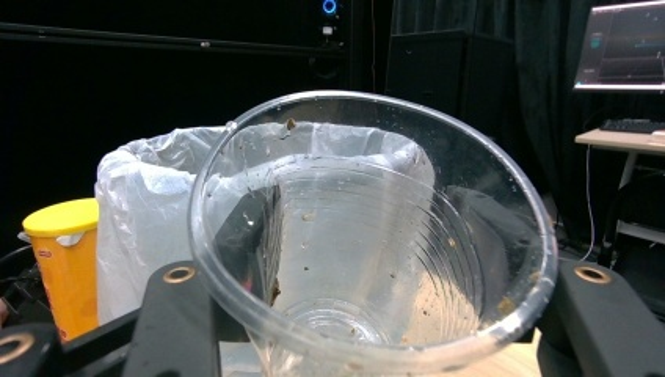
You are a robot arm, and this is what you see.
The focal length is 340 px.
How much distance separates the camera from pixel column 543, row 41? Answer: Approximately 1839 mm.
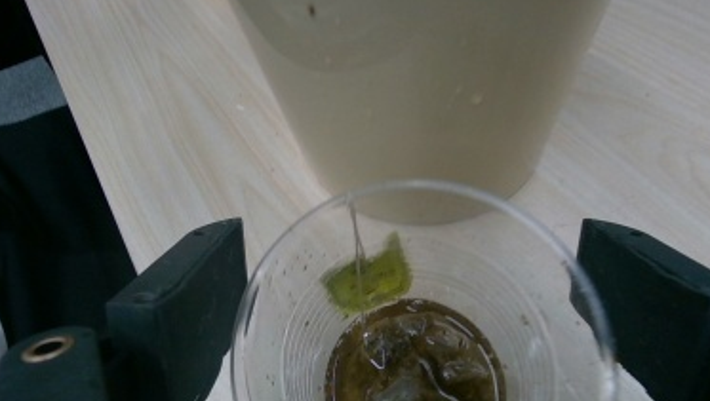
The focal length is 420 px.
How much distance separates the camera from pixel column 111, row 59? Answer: Approximately 302 mm.
